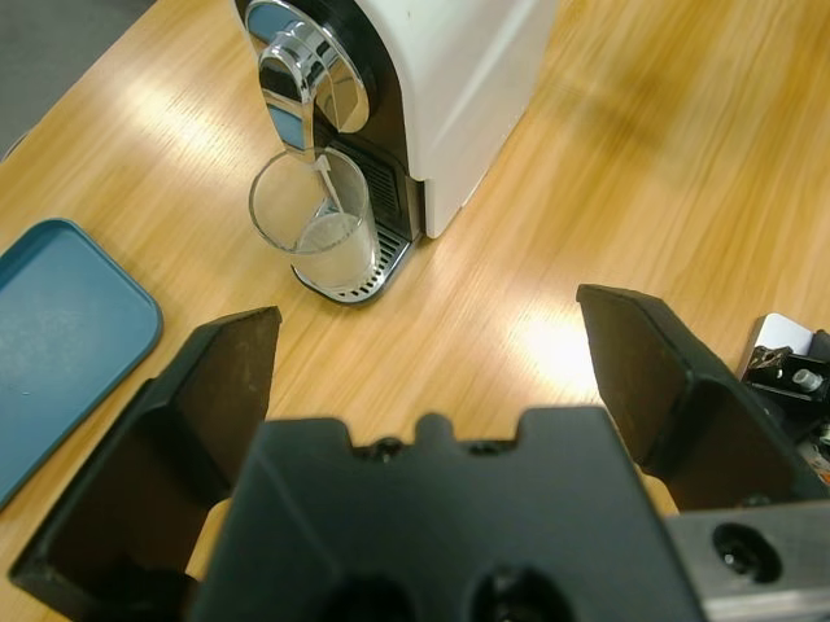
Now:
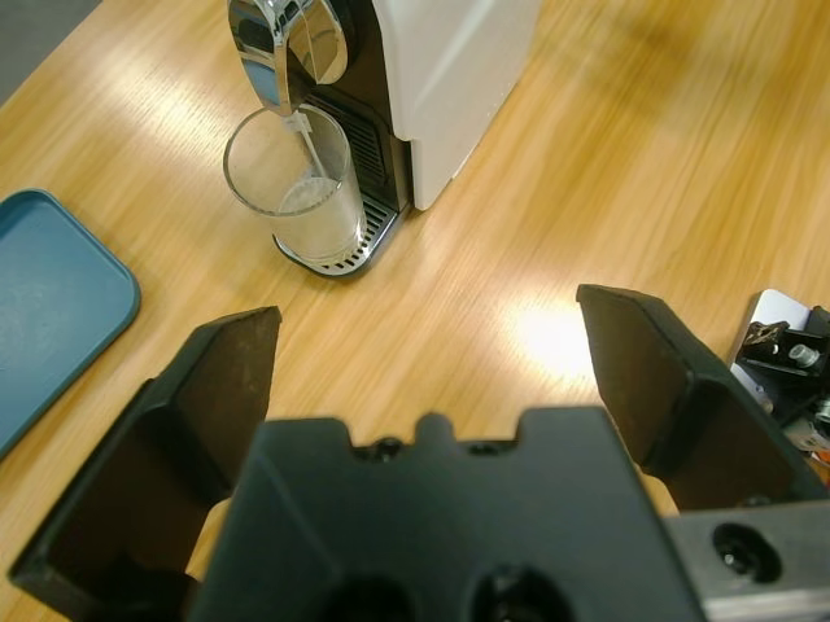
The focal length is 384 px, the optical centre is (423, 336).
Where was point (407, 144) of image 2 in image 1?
[422, 183]
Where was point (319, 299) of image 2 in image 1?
[334, 325]
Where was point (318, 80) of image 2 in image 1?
[340, 128]
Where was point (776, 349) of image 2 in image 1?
[780, 373]
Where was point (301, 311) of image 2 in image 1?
[317, 336]
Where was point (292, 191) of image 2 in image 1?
[309, 221]
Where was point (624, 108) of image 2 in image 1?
[628, 136]
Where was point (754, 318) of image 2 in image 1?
[758, 342]
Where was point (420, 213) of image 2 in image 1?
[432, 240]
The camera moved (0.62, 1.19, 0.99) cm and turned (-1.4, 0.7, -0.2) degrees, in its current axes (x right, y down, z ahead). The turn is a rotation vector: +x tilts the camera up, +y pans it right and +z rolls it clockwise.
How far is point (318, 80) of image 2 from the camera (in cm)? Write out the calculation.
In image 1: (340, 128)
Lens distortion: small
With the camera's turn undone = (340, 128) rotated by (1.4, -0.7, 0.2) degrees = (335, 115)
Shift in y = 115 - 80 = 35 px
Pixels from centre = 115 - 336 = -221 px
Depth = (focal length × move down - pixels from centre × move ahead) / shift = (384 × 1.19 - (-221) × 0.99) / 35 = (456.96 - (-218.79)) / 35 = 675.75 / 35 = 19.3 cm
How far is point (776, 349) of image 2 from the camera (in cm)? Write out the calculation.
In image 1: (780, 373)
Lens distortion: small
With the camera's turn undone = (780, 373) rotated by (1.4, -0.7, 0.2) degrees = (771, 364)
Shift in y = 364 - 349 = 15 px
Pixels from centre = 364 - 336 = 28 px
Depth = (focal length × move down - pixels from centre × move ahead) / shift = (384 × 1.19 - 28 × 0.99) / 15 = (456.96 - 27.72) / 15 = 429.24 / 15 = 28.6 cm
